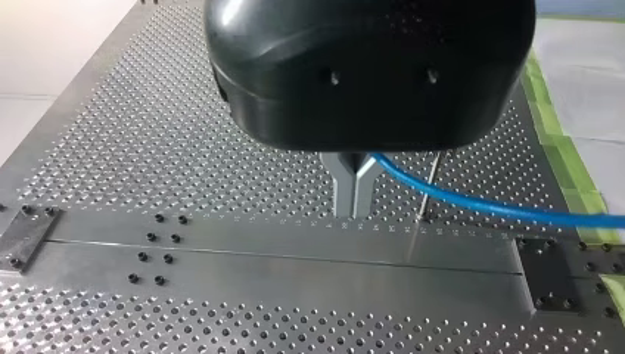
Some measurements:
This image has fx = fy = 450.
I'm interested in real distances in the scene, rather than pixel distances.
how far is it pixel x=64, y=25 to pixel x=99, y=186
~1162 mm
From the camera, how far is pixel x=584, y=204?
~602 mm
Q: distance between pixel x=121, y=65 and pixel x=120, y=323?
~535 mm
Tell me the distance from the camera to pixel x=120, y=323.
~474 mm
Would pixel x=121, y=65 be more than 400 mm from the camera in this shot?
yes
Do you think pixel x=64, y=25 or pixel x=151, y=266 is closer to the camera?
pixel x=151, y=266
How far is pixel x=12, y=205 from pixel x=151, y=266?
~224 mm
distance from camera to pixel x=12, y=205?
~587 mm
